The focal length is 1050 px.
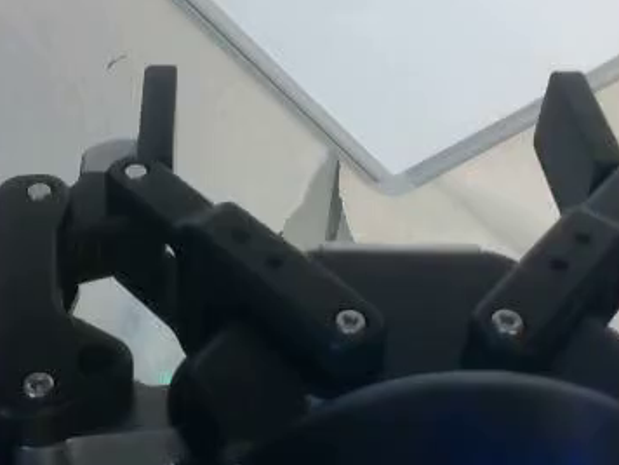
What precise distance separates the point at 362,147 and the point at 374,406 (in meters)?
0.58

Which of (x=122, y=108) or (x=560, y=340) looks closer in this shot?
(x=560, y=340)

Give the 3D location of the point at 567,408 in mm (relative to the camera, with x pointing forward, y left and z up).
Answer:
(117, -28, -19)

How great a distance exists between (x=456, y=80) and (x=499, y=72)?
0.03 metres

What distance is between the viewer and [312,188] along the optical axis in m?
0.72

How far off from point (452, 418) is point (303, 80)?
55.5cm

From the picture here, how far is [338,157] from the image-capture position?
702mm

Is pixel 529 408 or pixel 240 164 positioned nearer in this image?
pixel 529 408

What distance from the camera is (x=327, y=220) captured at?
2.385ft

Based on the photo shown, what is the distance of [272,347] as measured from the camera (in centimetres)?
14.0

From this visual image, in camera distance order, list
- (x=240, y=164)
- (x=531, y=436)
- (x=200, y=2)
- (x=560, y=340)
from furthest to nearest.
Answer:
(x=240, y=164) → (x=200, y=2) → (x=560, y=340) → (x=531, y=436)

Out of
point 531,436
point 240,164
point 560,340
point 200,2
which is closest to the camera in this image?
point 531,436

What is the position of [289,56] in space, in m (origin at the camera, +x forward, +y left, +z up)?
(0.642, 0.012, 0.107)

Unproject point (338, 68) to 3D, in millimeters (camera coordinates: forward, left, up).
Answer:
(650, -17, 100)

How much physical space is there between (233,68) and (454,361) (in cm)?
53.1

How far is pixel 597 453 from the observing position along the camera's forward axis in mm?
113

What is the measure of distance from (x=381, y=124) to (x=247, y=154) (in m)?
0.09

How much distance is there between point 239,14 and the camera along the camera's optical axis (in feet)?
2.03

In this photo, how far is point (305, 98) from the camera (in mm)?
667

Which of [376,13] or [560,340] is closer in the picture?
[560,340]

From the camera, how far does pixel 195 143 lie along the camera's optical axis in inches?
27.40

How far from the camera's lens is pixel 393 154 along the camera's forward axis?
0.70 m

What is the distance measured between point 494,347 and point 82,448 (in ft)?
0.18
